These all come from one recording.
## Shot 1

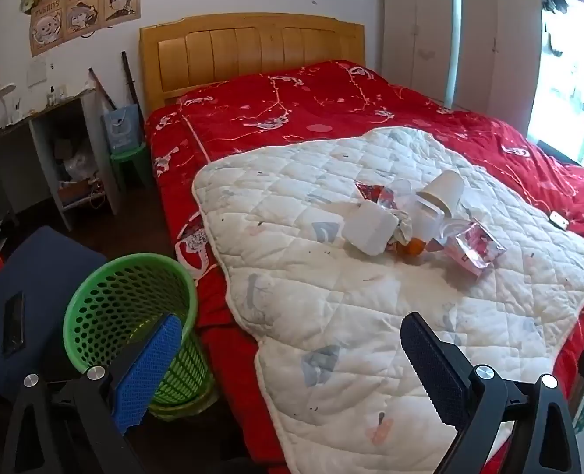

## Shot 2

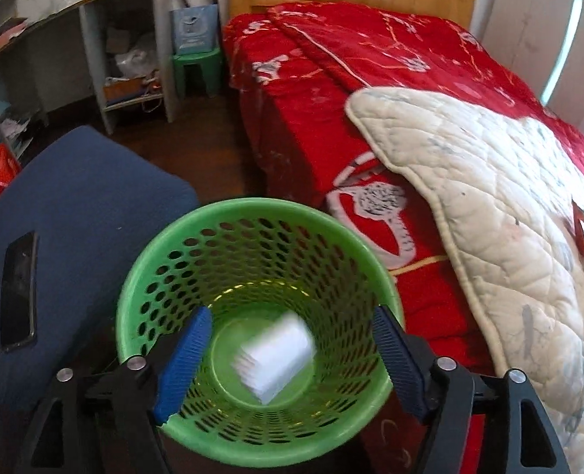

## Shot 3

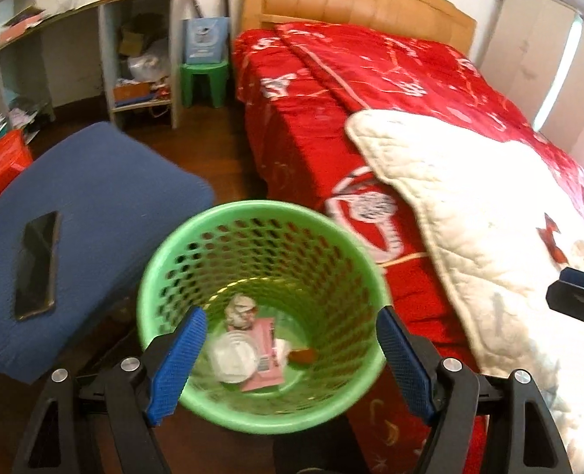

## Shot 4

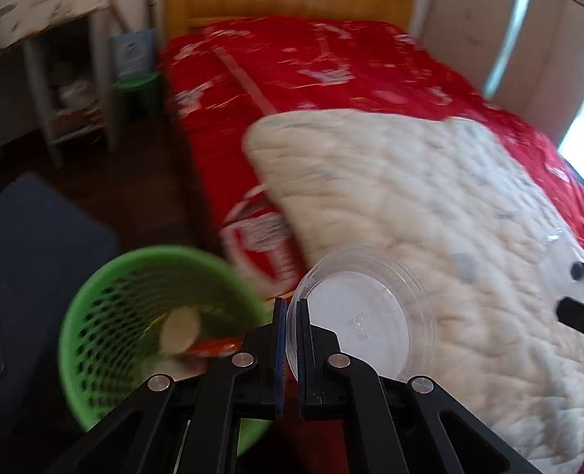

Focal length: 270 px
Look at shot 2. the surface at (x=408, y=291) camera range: 246 millimetres
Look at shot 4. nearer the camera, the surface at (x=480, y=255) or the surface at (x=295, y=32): the surface at (x=480, y=255)
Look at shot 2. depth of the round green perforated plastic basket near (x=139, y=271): 231 millimetres
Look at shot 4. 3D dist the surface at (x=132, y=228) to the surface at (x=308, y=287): 941 millimetres
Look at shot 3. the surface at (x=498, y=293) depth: 216 millimetres
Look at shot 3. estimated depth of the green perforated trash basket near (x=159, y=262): 266 millimetres
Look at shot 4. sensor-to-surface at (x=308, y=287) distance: 151 millimetres
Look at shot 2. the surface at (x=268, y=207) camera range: 294 millimetres
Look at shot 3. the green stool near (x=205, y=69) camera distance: 1212 millimetres
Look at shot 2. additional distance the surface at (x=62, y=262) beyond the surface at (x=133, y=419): 189 millimetres
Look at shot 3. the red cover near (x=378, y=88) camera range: 566 millimetres
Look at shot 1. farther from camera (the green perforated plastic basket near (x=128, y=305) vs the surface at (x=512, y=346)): the green perforated plastic basket near (x=128, y=305)
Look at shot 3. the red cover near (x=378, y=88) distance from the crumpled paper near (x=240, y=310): 587 millimetres
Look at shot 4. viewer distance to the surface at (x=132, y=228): 877 millimetres
